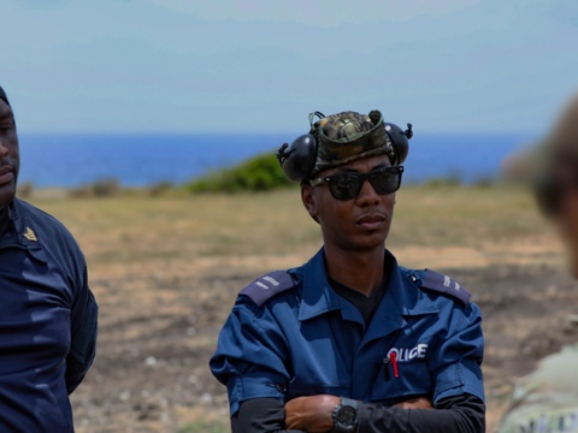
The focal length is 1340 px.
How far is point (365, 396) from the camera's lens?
403 cm

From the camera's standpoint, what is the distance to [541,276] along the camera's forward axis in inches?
705

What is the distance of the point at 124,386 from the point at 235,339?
888 centimetres

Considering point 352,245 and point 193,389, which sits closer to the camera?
point 352,245

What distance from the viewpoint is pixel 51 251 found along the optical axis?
13.7 ft

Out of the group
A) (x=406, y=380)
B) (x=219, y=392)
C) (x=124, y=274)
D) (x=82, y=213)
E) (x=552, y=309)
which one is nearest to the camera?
(x=406, y=380)

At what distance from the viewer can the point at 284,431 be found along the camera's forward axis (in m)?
3.82

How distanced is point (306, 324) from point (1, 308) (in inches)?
35.9

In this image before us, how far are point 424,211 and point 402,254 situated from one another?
7966 mm

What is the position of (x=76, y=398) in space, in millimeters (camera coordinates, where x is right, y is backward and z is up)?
(-1996, -12448, -1712)

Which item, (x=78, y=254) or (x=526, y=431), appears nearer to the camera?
(x=526, y=431)

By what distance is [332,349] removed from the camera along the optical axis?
13.2ft

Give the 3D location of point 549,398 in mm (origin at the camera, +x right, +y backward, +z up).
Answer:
(423, -2159, -296)

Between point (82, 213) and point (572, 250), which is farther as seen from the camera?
point (82, 213)

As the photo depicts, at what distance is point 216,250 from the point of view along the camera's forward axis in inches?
877

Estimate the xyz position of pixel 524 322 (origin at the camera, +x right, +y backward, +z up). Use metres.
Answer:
(2.60, -14.73, -1.18)

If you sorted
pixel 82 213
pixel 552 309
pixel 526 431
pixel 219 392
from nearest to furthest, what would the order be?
1. pixel 526 431
2. pixel 219 392
3. pixel 552 309
4. pixel 82 213

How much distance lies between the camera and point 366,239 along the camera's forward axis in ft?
13.5

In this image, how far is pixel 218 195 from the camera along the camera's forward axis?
37.5m

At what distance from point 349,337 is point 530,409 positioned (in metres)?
1.93

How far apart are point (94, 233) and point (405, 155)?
69.6 feet

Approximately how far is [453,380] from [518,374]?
868cm

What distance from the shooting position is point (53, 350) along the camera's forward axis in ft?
13.2
